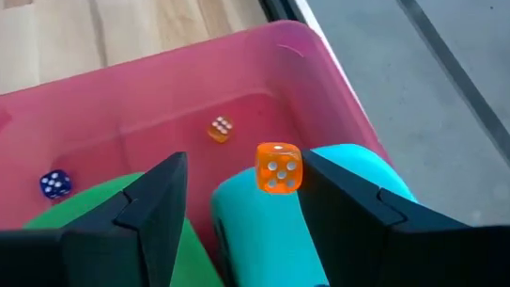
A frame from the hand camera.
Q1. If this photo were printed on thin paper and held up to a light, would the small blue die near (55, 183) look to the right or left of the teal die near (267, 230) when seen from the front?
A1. Left

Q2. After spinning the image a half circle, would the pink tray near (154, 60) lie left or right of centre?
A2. Right

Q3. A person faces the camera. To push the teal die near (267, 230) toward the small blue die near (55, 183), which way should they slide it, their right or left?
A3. Right

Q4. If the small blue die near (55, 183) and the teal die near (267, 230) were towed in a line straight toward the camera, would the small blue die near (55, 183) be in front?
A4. No

